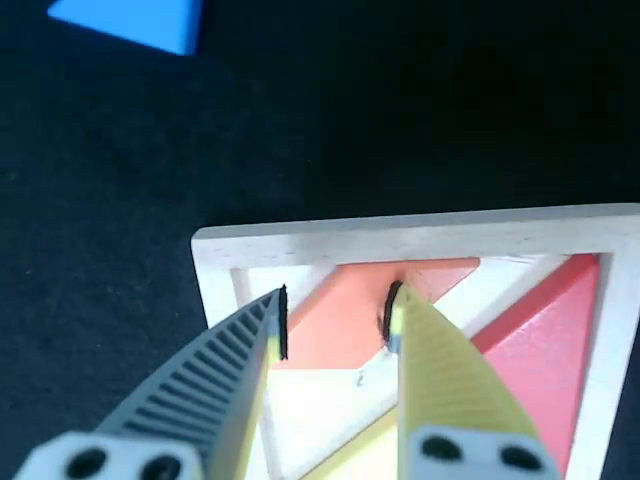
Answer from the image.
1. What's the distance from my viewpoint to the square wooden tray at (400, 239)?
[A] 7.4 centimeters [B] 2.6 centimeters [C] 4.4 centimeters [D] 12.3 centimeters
D
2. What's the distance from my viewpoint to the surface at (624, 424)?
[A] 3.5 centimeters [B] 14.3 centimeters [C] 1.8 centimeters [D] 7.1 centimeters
B
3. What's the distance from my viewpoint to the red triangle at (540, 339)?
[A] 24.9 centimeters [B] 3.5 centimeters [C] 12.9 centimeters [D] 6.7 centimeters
C
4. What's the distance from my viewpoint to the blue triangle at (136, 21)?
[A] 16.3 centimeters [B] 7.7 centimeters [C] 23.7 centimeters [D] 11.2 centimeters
D
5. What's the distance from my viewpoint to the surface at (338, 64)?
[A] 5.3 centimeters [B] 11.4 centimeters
B
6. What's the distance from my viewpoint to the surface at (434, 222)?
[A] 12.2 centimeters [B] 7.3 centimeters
A
